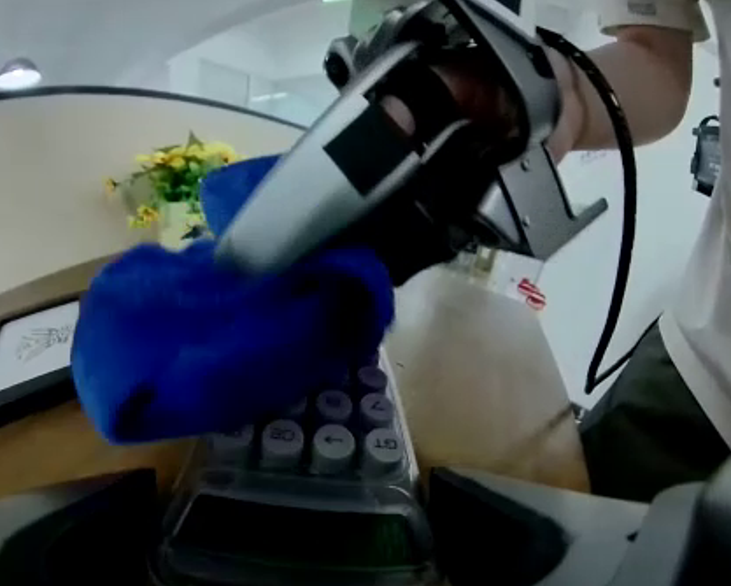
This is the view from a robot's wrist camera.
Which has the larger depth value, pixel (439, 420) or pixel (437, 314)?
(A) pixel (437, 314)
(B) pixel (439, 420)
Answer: (A)
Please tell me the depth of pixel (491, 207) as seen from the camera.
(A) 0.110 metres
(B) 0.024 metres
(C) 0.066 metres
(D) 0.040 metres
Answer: (A)
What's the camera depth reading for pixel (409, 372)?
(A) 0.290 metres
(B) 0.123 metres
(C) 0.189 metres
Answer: (C)
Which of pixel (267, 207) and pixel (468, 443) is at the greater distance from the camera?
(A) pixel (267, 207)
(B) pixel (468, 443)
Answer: (B)
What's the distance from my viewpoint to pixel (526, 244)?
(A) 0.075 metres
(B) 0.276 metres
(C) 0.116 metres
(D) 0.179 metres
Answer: (C)
